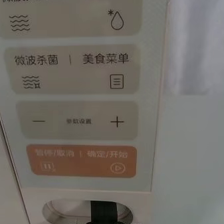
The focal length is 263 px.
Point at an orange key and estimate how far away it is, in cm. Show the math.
Location: (75, 161)
Edge pixels: (28, 159), (136, 162)
Apparent size = sqrt((136 - 28)**2 + (162 - 159)**2) = 108 px
True size ~ 5.8 cm
Depth = focal length * true size / apparent size = 263 * 5.8 / 108 = 14.1 cm
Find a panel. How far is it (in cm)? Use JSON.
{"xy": [70, 76], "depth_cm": 11.4}
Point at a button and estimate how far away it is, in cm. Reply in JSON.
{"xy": [76, 210], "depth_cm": 17.3}
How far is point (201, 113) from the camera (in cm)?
32.6
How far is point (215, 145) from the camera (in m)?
0.274
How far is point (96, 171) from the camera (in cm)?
14.3
